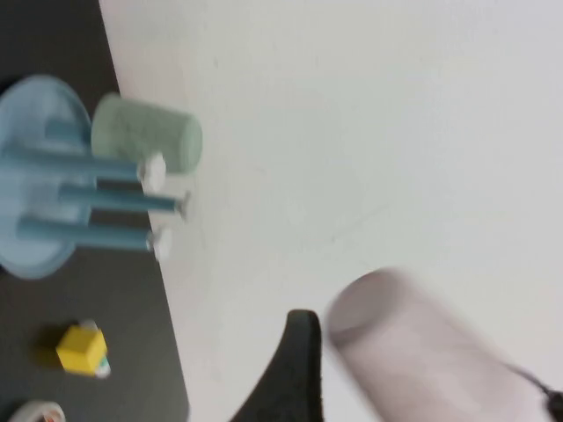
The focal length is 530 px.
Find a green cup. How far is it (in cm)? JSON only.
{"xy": [132, 129], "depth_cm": 52.9}
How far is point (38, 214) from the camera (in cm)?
57.4
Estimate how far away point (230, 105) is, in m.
0.683
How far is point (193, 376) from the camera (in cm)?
108.8
